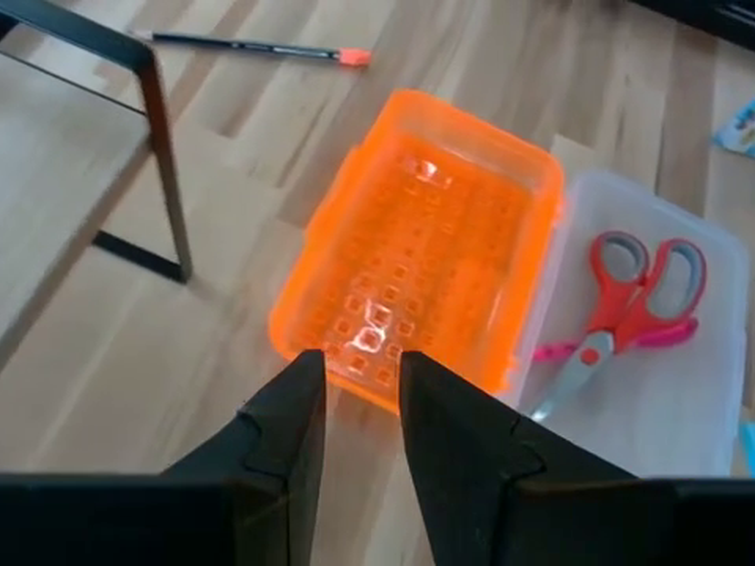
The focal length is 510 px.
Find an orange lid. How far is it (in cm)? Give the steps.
Position in the image: (417, 268)
Opposite edges: (316, 211), (529, 306)
Size in the image = sqrt((529 - 316)^2 + (306 - 211)^2) = 233 px
Real size: about 14.7 cm
Depth = focal length * real size / size in the image = 510 * 14.7 / 233 = 32.2 cm
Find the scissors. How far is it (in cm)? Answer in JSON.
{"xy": [626, 319], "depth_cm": 33.0}
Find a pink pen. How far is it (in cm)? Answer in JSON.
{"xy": [552, 352], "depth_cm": 32.5}
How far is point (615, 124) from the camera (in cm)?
43.1
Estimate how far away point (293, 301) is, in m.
0.32
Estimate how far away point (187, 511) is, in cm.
3.4
